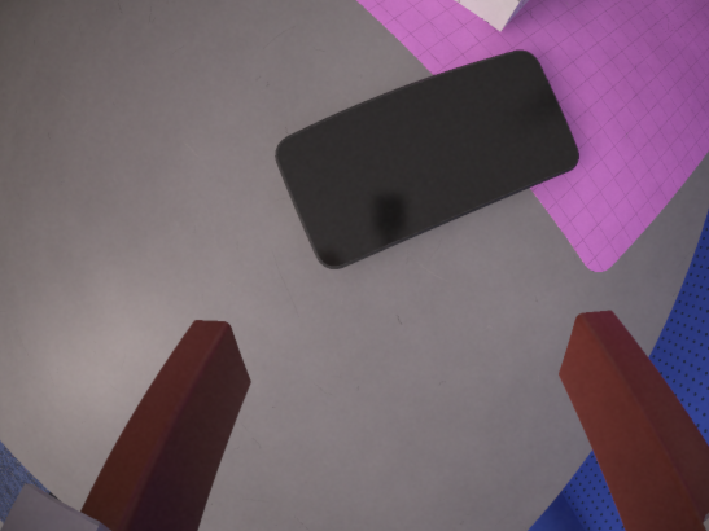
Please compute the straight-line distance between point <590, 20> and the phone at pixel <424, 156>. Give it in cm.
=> About 15.1 centimetres.
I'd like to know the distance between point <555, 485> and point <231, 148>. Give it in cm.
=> About 31.5 centimetres, straight-line.
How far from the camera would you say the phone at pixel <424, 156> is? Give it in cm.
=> It's about 17.2 centimetres away.
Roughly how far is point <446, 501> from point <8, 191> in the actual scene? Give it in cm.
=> Around 44.0 centimetres, point to point.
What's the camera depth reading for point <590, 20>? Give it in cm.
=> Depth: 15.4 centimetres.
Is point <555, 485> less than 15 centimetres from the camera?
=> No.
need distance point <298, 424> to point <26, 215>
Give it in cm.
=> ~27.9 centimetres
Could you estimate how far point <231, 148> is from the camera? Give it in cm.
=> 19.0 centimetres, roughly.
